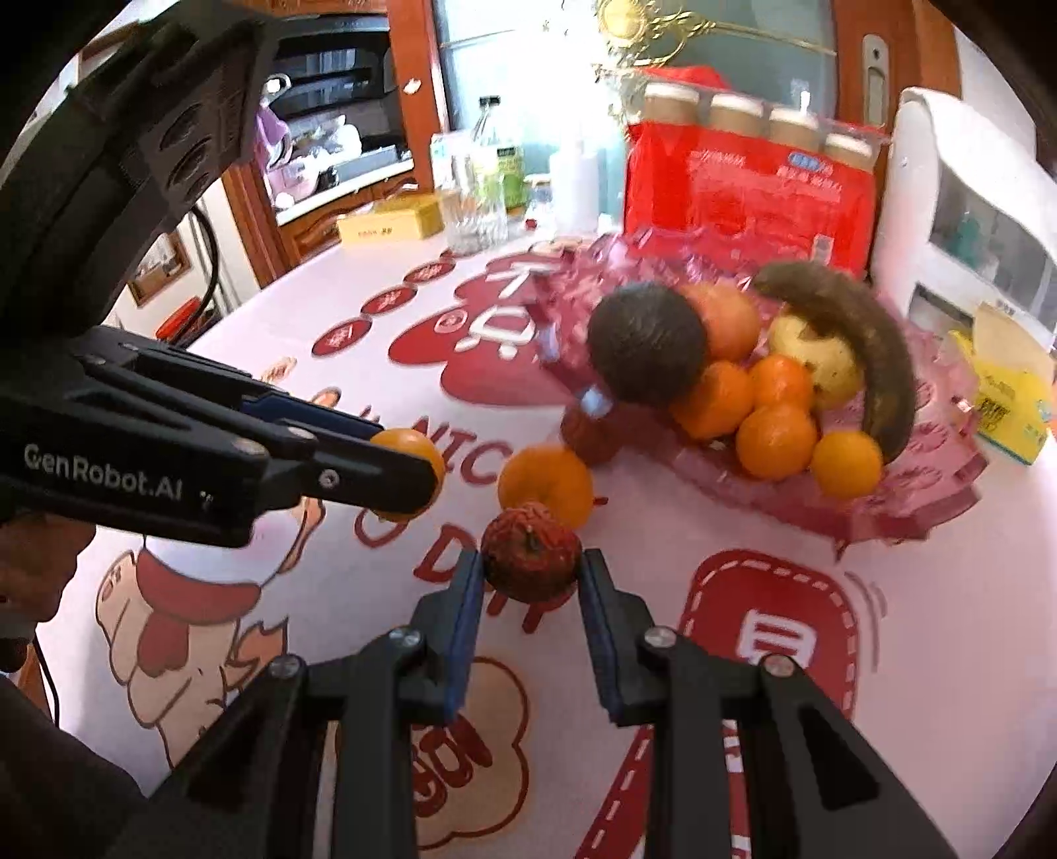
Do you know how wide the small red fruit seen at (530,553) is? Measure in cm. 3
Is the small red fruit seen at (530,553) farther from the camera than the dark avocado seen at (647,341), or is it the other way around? dark avocado
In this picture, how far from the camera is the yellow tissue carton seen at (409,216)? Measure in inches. 19
